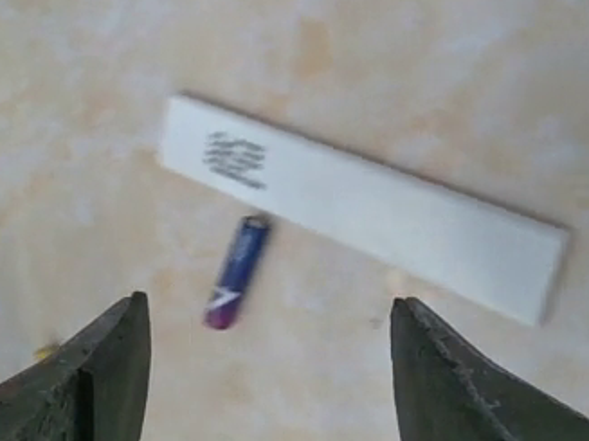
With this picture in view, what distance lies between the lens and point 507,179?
0.218m

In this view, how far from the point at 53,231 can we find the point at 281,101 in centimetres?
14.1

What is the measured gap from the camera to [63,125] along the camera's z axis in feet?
1.097

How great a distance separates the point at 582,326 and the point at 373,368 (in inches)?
2.73

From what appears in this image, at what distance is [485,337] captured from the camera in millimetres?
228

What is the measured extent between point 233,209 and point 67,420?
193mm

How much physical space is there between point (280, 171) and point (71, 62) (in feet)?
0.391

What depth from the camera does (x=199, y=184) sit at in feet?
0.952

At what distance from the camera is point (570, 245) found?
0.210m

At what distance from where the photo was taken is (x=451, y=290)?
23.2 cm

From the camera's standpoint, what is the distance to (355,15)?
0.242m

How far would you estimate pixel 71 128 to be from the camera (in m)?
0.331

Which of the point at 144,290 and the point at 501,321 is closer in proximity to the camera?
the point at 501,321

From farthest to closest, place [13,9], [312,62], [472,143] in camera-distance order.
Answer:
[13,9] > [312,62] > [472,143]

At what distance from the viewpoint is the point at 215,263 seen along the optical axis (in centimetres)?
29.0

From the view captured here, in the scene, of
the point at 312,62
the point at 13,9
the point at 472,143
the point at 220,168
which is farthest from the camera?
the point at 13,9

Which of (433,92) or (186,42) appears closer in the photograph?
(433,92)

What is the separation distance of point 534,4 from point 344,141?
0.071 meters

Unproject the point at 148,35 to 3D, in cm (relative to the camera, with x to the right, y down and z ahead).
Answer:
(-5.6, -7.1, 29.7)

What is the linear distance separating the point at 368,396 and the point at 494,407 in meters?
0.166

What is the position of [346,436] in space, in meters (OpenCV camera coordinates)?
(0.017, 0.072, 0.262)

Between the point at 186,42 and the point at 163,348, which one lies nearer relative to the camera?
the point at 186,42

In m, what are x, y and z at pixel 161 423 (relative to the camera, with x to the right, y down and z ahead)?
(-0.054, 0.082, 0.317)
